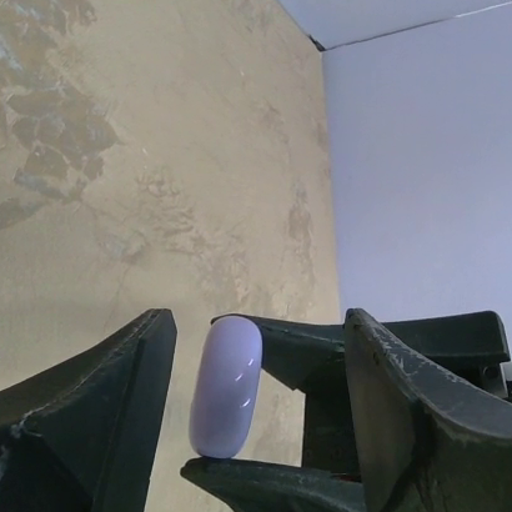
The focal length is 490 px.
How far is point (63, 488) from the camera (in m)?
0.07
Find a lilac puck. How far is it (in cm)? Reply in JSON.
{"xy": [224, 398], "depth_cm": 15.1}
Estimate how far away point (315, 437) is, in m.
0.23
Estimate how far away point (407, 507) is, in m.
0.08
